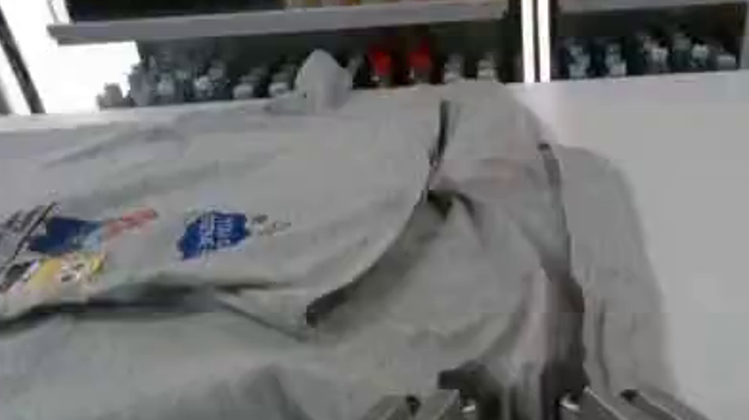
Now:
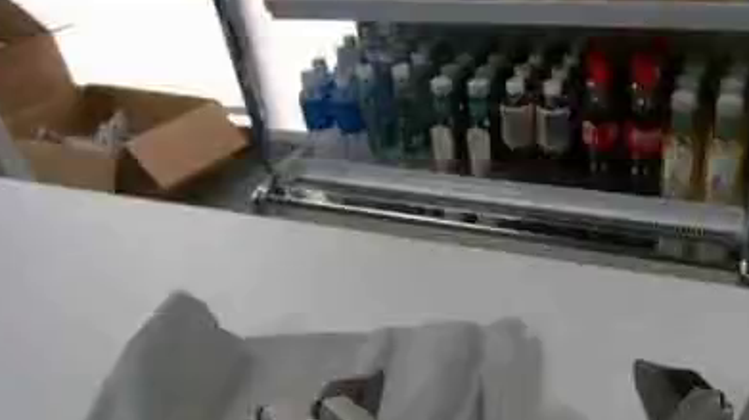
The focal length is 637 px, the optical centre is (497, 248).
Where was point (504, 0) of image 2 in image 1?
[291, 10]
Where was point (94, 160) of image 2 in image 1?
out of view
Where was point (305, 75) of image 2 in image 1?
[100, 98]
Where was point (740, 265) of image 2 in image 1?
hidden
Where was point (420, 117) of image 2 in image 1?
hidden
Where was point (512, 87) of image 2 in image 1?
hidden
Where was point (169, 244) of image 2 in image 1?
[115, 122]
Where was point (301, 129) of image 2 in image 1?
hidden
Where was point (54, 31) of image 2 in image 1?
out of view
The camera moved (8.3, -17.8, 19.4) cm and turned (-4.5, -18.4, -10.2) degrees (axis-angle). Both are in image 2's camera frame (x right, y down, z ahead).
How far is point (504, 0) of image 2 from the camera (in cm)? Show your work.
Match in image 1: (291, 10)
Lens distortion: small
Corrected for the turn = (291, 10) rotated by (4.5, 18.4, 10.2) degrees = (547, -53)
Disparity in y = -53 − 0 = -53 px
Pixels from centre = -53 − 248 = -301 px
Depth = (focal length × move down − pixels from centre × move ahead) / disparity = (637 × (-17.8) − (-301) × 19.4) / (-53) = (-11338.6 − (-5839.4)) / (-53) = -5499.2 / (-53) = 103.8 cm
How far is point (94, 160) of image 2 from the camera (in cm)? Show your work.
Match in image 1: out of view, so can't triangulate
Depth by eye ≈ 192.0 cm
